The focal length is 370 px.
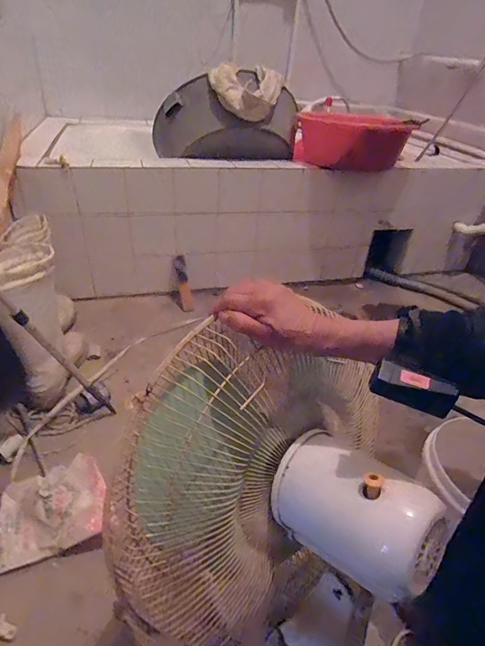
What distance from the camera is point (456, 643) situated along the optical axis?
0.543 metres

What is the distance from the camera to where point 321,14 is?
164.8 cm

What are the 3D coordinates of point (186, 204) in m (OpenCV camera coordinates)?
(-0.190, -0.399, 1.262)

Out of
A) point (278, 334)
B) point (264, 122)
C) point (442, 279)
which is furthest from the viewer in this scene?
point (442, 279)

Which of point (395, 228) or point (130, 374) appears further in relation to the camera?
point (395, 228)

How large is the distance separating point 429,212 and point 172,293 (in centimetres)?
107.7

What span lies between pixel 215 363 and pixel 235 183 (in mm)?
978

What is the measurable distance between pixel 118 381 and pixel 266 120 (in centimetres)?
95.7

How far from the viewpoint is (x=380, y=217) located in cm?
149.6

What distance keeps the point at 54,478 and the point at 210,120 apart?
1163 millimetres

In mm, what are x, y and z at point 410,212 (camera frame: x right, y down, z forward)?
(671, -444, 1497)

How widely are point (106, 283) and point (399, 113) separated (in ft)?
6.016

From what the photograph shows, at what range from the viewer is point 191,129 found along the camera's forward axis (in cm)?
133.0

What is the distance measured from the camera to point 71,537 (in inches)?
26.60

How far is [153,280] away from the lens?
1.371 metres

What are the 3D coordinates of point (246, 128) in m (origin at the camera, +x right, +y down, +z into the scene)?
(0.013, -0.654, 1.257)

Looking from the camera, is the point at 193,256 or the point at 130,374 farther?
the point at 193,256

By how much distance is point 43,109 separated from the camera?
1571 mm

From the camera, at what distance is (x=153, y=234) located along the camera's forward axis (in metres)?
1.290

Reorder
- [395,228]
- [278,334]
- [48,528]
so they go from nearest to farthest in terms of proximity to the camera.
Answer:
[278,334] < [48,528] < [395,228]

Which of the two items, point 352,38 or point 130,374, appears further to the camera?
point 352,38

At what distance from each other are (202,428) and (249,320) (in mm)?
136

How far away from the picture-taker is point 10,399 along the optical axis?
908 mm
